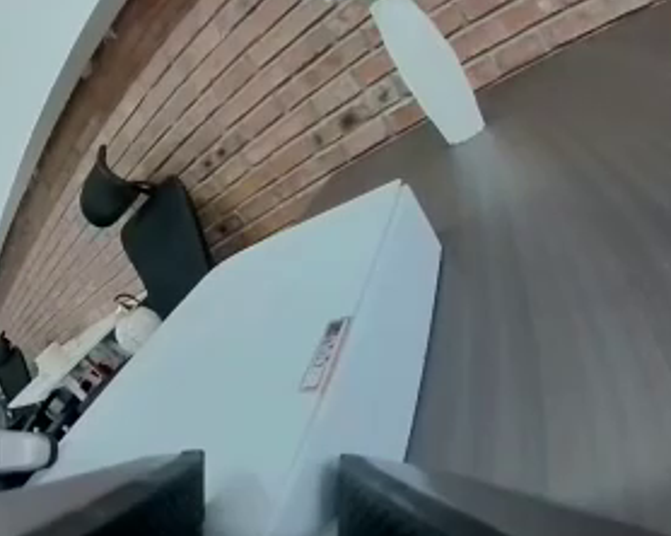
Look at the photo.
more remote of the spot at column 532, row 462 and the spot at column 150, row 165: The spot at column 150, row 165
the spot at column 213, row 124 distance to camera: 88.9 cm
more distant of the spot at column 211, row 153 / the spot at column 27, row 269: The spot at column 27, row 269
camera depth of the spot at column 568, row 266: 19.9 cm
